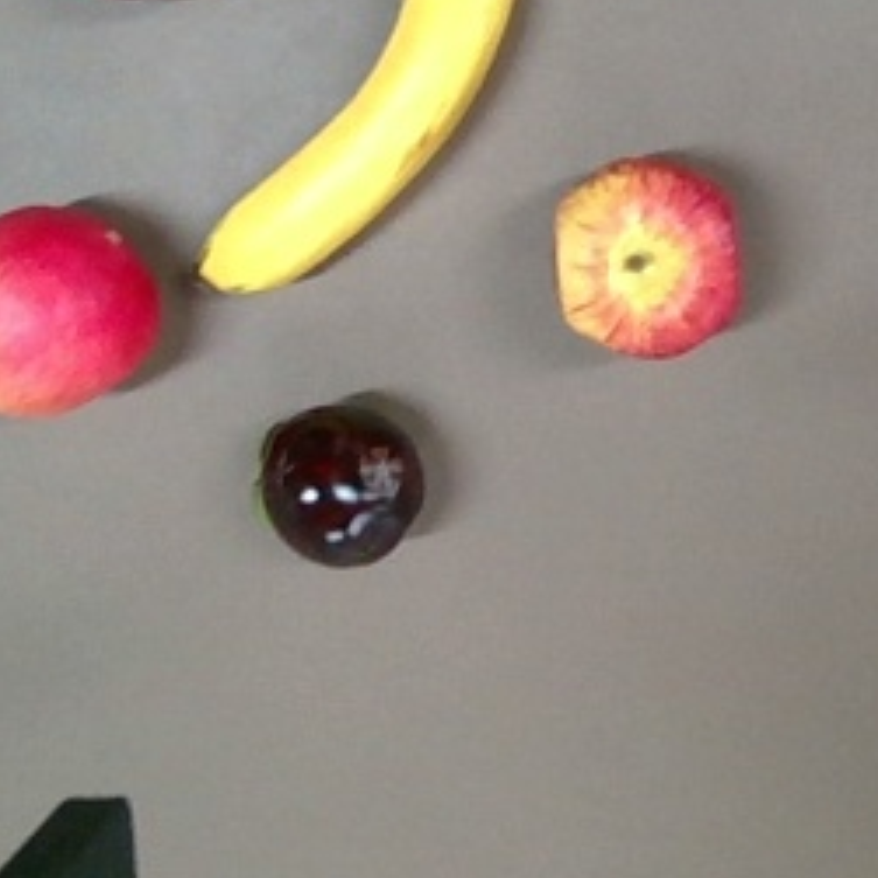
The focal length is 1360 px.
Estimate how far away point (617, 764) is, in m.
0.56
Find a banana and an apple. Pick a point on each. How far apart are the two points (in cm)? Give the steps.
Banana: pixel (365, 155), depth: about 48.2 cm
Apple: pixel (645, 232), depth: about 45.7 cm
Offset in the image plane: about 10.3 cm
Depth offset = 48.2 - 45.7 = 2.5 cm
Distance = sqrt(offset in the image plane^2 + depth offset^2) = sqrt(10.3^2 + 2.5^2) = 10.6 cm
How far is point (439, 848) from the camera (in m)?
0.57
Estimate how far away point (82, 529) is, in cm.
55.4
